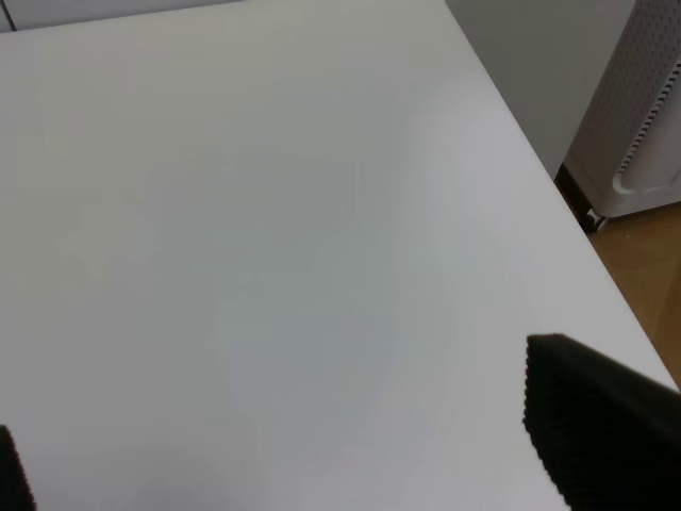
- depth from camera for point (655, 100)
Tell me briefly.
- Point (655, 100) appears at a camera distance of 102.2 cm.
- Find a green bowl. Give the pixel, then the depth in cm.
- This photo doesn't show any green bowl.
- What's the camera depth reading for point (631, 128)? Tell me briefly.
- From where the picture was taken, point (631, 128) is about 110.0 cm away.
